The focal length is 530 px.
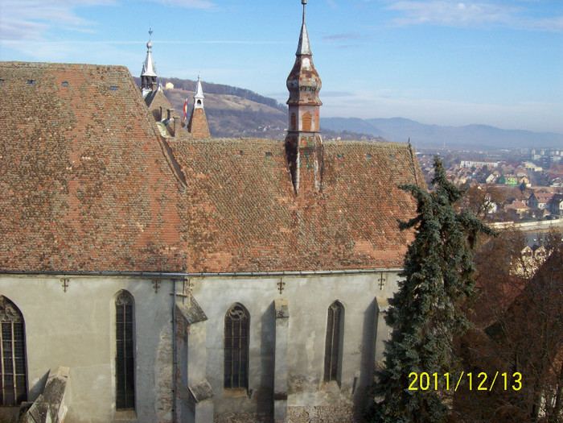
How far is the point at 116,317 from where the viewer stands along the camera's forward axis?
2066cm

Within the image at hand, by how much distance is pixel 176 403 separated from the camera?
69.2ft

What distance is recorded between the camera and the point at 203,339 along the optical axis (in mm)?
20328

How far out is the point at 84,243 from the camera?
66.1 ft

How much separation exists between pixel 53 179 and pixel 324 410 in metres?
14.9

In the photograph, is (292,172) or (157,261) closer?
(157,261)

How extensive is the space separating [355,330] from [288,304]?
3361 millimetres

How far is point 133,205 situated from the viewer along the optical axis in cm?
2111

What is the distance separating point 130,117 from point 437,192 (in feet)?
42.9

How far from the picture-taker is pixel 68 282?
19.9m

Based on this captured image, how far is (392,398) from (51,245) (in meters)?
13.4

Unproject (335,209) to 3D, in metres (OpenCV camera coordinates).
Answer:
(2.45, -0.07, 23.95)

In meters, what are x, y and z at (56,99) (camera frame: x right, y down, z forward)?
(-9.43, -4.69, 22.30)

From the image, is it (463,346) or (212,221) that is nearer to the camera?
(212,221)

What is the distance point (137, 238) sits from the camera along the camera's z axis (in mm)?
20609

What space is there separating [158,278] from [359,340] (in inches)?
359

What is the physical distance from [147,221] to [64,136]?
5.02 metres

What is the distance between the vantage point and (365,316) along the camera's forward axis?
907 inches

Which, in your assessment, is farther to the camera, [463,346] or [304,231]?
[463,346]

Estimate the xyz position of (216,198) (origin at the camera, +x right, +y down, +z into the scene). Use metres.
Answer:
(-2.77, -0.55, 22.77)

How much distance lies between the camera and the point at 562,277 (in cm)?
2108
